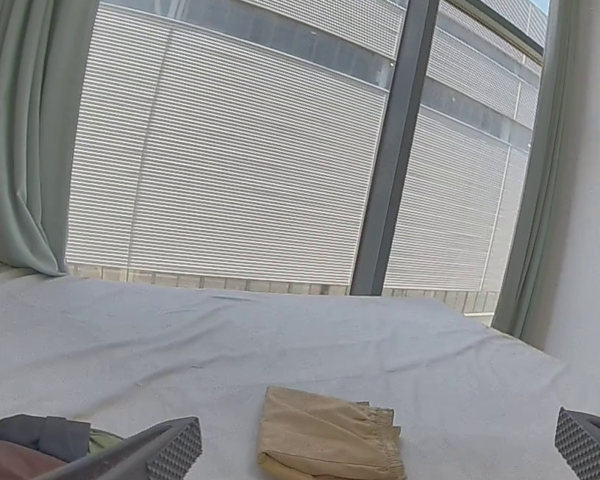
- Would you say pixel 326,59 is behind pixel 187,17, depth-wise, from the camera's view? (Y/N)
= Y.
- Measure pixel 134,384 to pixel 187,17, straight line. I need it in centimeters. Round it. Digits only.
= 131
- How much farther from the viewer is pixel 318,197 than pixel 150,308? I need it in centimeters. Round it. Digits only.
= 60
